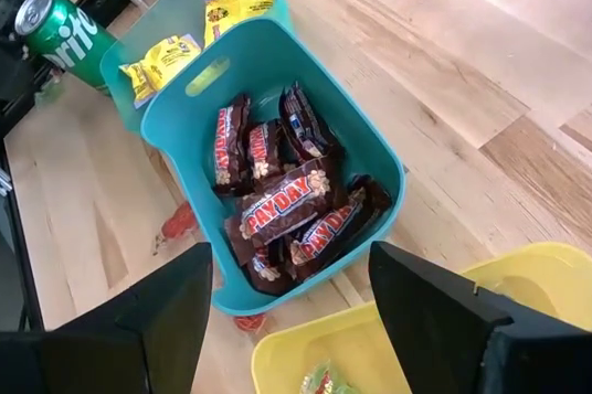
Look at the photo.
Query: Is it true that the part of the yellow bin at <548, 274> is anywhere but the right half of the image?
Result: no
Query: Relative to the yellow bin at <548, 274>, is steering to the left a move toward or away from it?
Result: away from
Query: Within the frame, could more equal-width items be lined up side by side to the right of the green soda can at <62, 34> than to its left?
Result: yes
